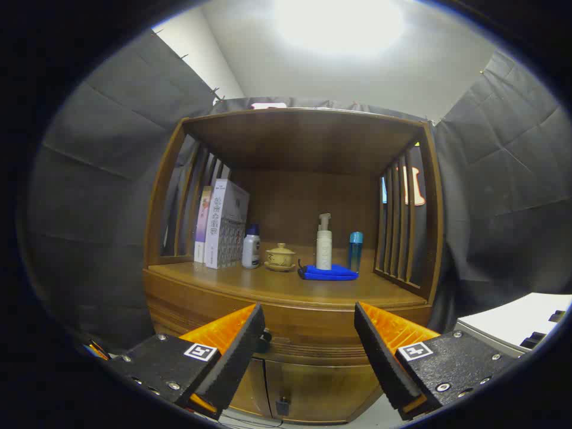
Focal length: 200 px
- What is the true 3D distance from the point at (x=307, y=278) to the blue cloth at (x=329, y=273), in cm? Return JSON.
- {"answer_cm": 5.8}
- What is the true 3D distance from the countertop stand books at (x=220, y=227) to the white bottle at (x=251, y=247), in cm? Return JSON.
- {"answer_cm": 11.0}
- What is the true 3D distance from the pump bottle at (x=324, y=244) to the wooden cabinet at (x=291, y=333), in cm? Return JSON.
- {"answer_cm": 32.6}
- What is the true 3D distance from the blue bottle at (x=355, y=249) to the small clay lidded cup at (x=281, y=255), in cm? Return JSON.
- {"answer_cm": 20.5}
- What is the true 3D distance from the point at (x=297, y=282) to the point at (x=215, y=157), in cm? Return JSON.
- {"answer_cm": 48.3}
- What is the true 3D distance from the point at (x=272, y=140) to the point at (x=276, y=89), in cm? Return JSON.
- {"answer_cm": 208.4}
- is the wooden cabinet at (x=291, y=333) more distant from the lens than the small clay lidded cup at (x=281, y=255)
Return JSON.
- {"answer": false}
